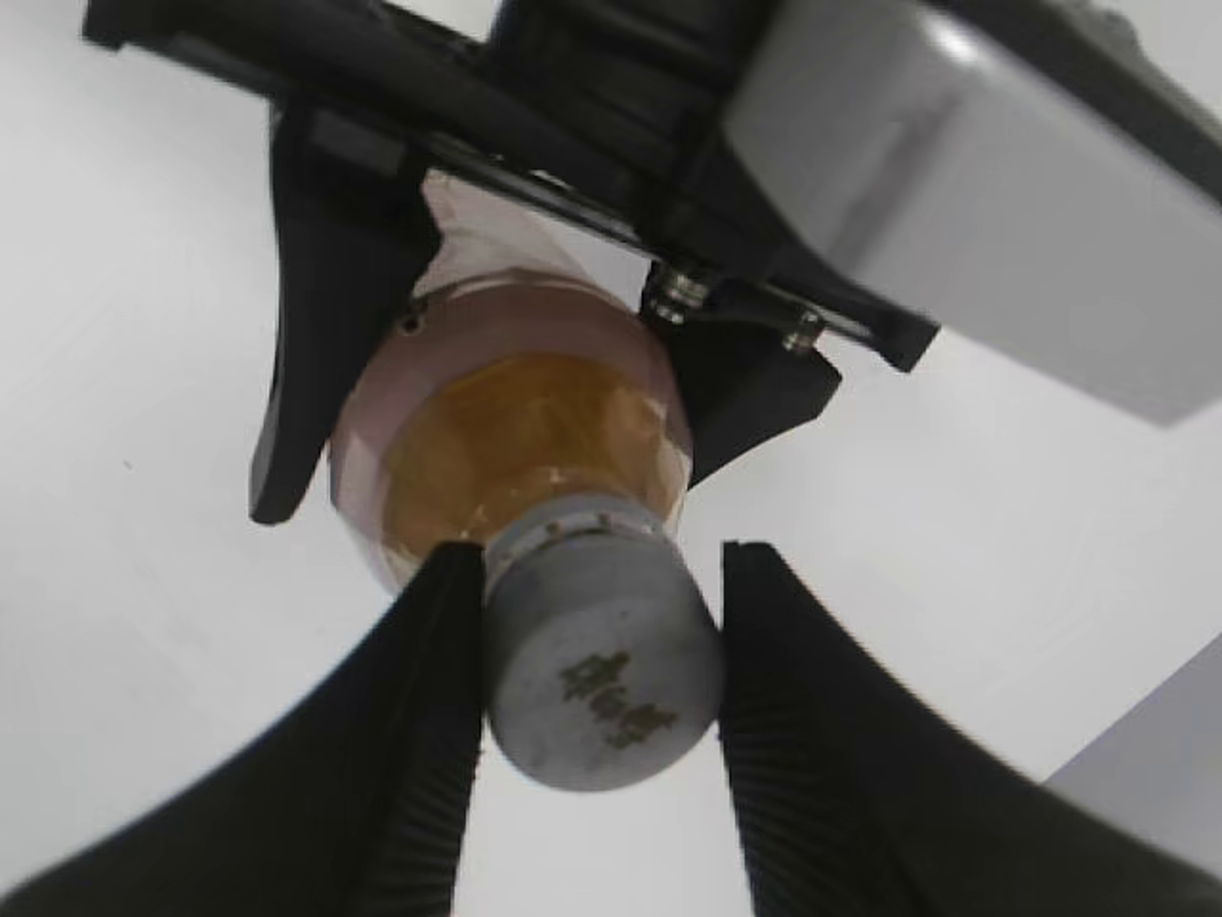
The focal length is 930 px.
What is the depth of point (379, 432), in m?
0.14
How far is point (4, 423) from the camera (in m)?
0.30
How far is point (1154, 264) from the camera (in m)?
0.09
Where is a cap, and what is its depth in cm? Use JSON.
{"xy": [604, 663], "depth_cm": 10.6}
